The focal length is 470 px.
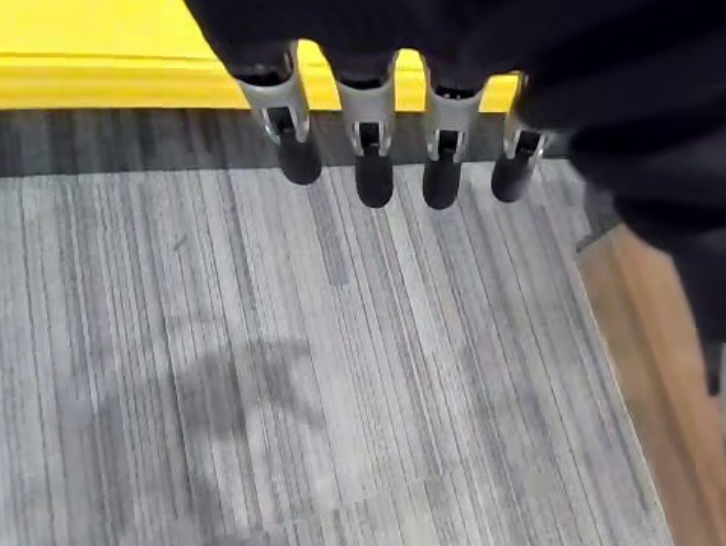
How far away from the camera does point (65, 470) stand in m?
0.557

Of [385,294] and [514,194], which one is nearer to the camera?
[514,194]

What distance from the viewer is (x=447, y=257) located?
0.769 meters

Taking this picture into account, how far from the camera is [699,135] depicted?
0.195 feet

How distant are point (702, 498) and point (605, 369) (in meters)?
0.228

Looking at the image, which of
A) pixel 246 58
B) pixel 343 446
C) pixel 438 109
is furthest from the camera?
pixel 343 446

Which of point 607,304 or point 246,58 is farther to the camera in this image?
point 607,304

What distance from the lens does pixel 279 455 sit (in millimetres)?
596

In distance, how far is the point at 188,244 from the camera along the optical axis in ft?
2.280

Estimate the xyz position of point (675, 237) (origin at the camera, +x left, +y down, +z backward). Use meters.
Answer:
(-0.051, -0.006, -0.074)

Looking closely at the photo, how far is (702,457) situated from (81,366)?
843 millimetres

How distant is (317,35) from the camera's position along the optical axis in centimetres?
8.1

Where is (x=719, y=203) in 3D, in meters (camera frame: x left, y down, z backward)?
(-0.050, -0.010, -0.063)

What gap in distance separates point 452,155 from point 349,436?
533 millimetres

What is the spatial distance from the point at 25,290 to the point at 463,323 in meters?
0.578

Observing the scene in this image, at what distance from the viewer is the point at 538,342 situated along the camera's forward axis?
73.3cm

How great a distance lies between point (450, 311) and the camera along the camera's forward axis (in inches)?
28.66

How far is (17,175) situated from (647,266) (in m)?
0.878

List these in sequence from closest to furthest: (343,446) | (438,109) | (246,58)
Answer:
(246,58), (438,109), (343,446)

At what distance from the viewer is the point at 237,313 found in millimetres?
667

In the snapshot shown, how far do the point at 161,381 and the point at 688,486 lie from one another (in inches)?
29.91

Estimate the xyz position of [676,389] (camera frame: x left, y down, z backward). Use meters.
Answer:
(-0.466, 0.170, -0.645)
